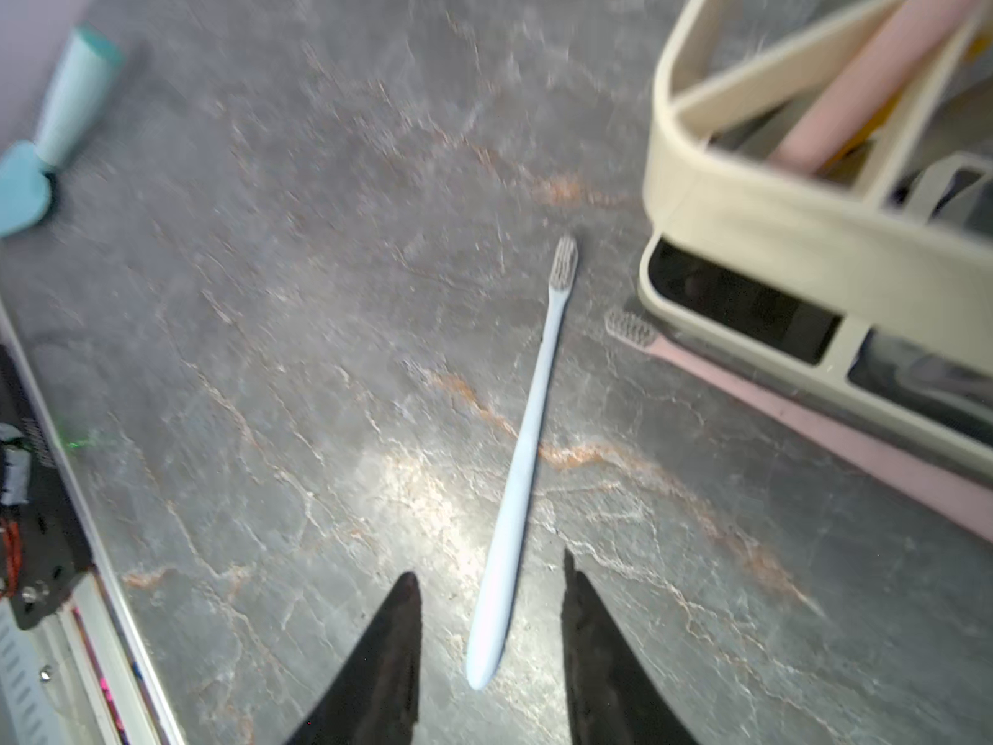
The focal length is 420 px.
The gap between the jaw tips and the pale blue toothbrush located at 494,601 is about 10.3 cm.
